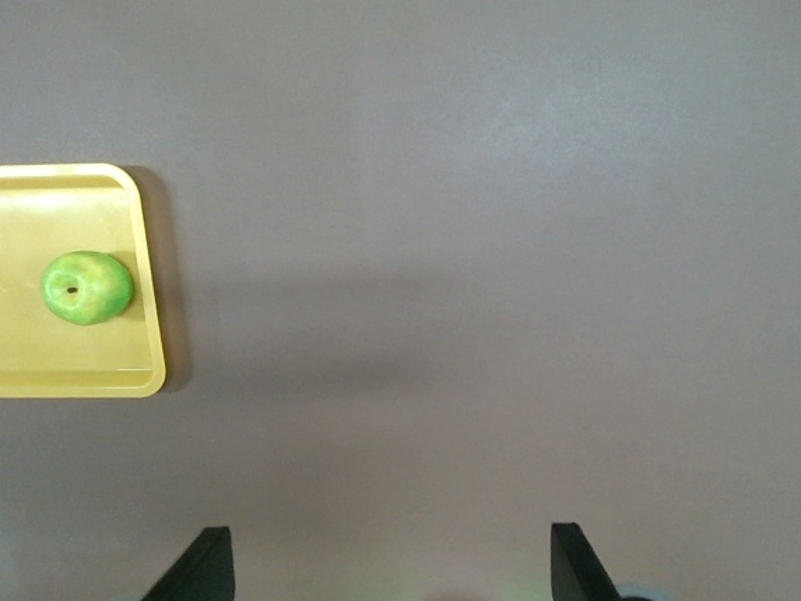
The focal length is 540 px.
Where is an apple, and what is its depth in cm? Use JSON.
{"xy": [87, 285], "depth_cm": 55.9}
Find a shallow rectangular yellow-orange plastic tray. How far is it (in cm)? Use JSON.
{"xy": [41, 213], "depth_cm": 60.7}
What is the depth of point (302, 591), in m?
0.726
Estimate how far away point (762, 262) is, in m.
0.577
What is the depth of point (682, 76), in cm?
53.5
